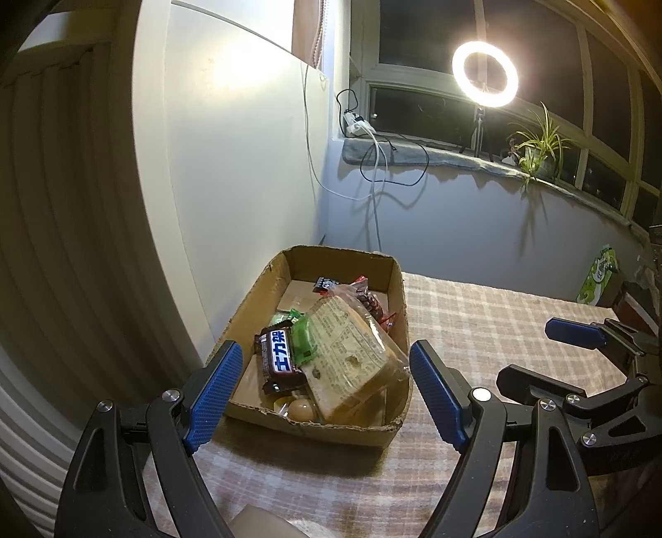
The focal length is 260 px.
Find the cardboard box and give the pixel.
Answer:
(396, 298)

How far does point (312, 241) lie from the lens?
0.71 m

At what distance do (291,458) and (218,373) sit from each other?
15.4 cm

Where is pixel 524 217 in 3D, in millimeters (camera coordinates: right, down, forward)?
(662, -192, 644)

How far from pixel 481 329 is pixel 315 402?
0.862 feet

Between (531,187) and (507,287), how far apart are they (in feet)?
1.25

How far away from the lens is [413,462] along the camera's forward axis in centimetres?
17.3

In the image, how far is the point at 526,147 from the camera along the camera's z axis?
56.7 cm

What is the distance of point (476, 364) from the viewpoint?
0.27 m

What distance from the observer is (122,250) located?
186 mm

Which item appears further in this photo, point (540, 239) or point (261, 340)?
point (540, 239)

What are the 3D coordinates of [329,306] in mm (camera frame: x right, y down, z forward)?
(3, 30, 245)

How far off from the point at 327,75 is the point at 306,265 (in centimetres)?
59.6

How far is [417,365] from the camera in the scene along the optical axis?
10.2 cm

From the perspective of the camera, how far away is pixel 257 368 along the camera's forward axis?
0.26 m

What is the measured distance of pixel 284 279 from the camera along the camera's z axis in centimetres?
37.6

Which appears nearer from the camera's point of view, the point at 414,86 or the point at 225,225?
the point at 225,225

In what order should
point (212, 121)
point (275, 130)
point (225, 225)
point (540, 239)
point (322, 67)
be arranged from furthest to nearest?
point (540, 239), point (322, 67), point (275, 130), point (225, 225), point (212, 121)
